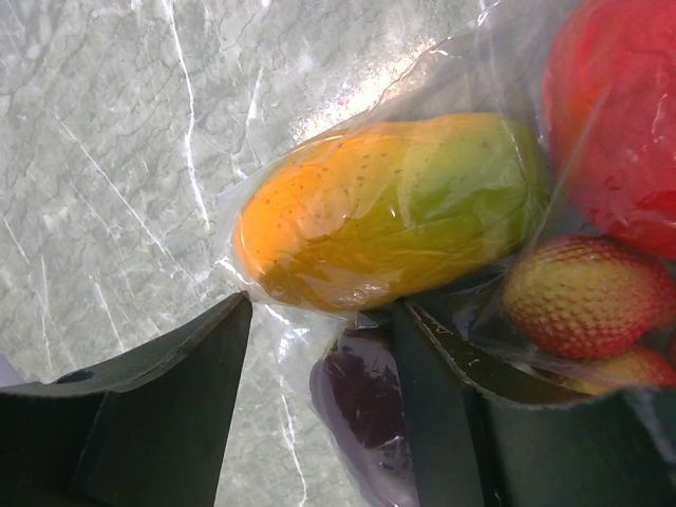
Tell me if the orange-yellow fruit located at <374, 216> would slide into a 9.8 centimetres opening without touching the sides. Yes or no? yes
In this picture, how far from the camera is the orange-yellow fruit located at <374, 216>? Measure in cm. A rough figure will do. 12
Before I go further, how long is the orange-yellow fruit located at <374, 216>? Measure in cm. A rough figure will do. 10
